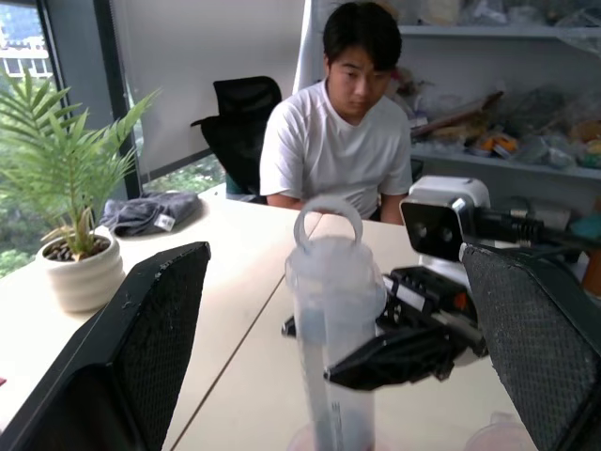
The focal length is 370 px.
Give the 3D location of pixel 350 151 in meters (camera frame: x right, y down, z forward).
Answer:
(0.140, -0.219, 1.079)

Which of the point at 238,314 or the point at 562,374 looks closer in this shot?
the point at 562,374

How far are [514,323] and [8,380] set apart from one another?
48.7cm

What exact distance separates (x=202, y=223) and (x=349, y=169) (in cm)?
52.6

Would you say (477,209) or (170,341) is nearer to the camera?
(170,341)

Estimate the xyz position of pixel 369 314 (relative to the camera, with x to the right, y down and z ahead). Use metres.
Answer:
(0.032, 0.042, 0.177)

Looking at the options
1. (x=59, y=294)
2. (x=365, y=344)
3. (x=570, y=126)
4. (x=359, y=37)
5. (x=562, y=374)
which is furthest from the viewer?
(x=570, y=126)

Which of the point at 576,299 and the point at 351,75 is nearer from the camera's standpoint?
the point at 576,299

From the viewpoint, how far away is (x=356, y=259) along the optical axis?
0.590ft

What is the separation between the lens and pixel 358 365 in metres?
0.17

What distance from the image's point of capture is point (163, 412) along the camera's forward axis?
71 mm

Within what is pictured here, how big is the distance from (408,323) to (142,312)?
0.650 feet

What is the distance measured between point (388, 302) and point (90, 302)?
0.41m

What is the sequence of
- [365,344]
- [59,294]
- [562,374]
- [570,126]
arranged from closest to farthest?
[562,374], [365,344], [59,294], [570,126]

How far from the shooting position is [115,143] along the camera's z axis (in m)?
0.42

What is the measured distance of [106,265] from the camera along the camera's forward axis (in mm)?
486

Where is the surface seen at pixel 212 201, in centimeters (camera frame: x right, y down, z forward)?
(-20.4, -5.8, 84.1)

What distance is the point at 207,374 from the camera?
1.318ft

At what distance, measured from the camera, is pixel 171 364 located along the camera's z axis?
0.245 ft

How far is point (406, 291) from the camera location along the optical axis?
22.7cm

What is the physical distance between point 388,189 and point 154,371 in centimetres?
118.9

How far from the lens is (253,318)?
1.597 feet

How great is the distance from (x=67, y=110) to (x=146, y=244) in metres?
0.28
